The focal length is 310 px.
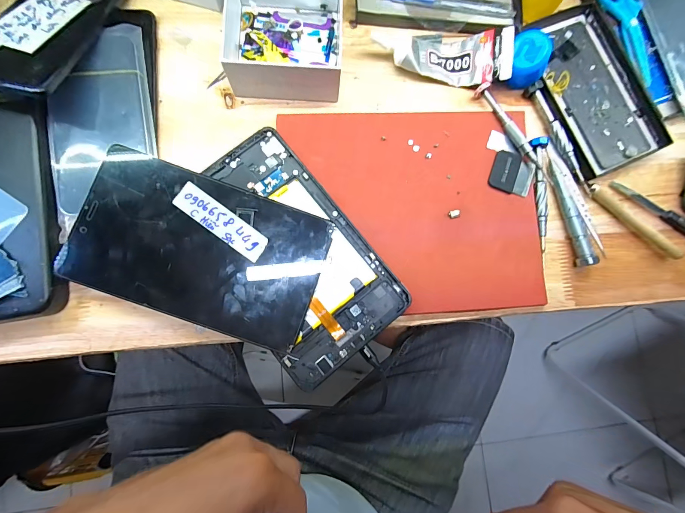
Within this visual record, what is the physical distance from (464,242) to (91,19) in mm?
394

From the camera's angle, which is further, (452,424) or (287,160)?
(452,424)

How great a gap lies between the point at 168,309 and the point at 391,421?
338 millimetres

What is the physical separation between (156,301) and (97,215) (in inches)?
3.54

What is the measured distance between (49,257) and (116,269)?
0.06 m

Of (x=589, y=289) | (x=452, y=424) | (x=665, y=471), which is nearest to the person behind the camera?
(x=589, y=289)

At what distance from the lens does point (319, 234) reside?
0.27m

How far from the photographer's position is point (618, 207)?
12.19 inches

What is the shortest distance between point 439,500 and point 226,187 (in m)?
0.47

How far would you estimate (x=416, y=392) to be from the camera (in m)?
0.45

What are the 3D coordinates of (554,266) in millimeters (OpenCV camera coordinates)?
(211, 10, 307)

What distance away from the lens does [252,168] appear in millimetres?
285

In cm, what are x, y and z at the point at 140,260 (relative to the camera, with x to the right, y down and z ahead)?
(-16.9, 0.3, 25.9)

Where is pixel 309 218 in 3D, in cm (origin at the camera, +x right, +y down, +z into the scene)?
(-2.9, -3.3, 27.2)

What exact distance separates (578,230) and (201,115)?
380 mm

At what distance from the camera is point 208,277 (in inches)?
10.29

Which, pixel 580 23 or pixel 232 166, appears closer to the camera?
pixel 232 166

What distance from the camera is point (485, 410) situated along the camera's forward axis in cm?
44.8

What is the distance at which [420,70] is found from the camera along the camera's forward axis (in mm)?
305

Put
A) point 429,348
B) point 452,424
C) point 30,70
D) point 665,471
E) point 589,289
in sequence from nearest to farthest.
1. point 30,70
2. point 589,289
3. point 452,424
4. point 429,348
5. point 665,471

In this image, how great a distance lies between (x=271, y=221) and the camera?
27.0 centimetres

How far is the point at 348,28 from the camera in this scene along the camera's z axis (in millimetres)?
319

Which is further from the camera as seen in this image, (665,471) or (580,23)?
(665,471)
